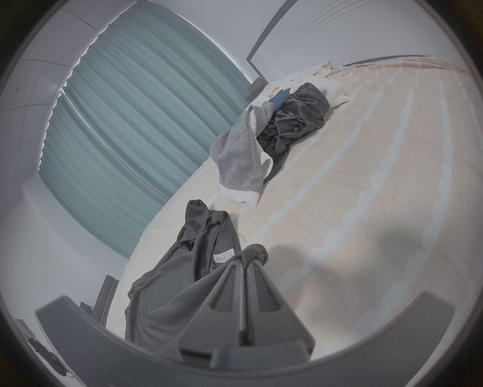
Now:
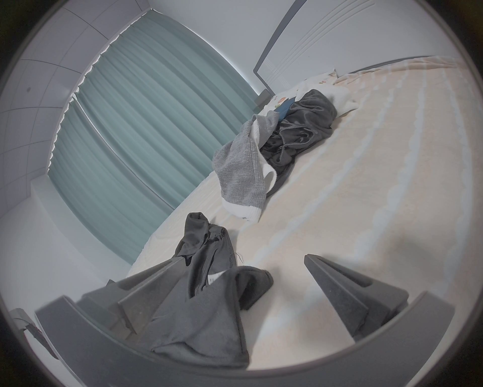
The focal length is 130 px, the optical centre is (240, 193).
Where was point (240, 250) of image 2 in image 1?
[242, 231]
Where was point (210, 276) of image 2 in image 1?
[216, 255]
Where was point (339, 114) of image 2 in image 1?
[332, 106]
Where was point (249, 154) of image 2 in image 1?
[248, 143]
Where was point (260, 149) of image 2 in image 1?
[257, 138]
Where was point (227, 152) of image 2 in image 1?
[224, 141]
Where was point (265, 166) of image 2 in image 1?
[262, 154]
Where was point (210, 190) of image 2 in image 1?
[206, 178]
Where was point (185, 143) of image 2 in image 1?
[177, 133]
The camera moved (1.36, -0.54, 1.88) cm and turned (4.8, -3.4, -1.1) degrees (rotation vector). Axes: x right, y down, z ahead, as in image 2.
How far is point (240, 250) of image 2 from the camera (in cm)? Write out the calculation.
Same point in image 1: (242, 231)
Lens distortion: small
Corrected for the turn = (242, 231) rotated by (-4.8, 3.4, 1.1) degrees = (249, 243)
Disparity in x = 249 - 240 = 9 px, too small to triangulate
Estimated depth: about 18.4 cm
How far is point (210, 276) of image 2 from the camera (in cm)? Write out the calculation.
Same point in image 1: (216, 255)
Lens distortion: too large to triangulate
Estimated depth: about 17.3 cm
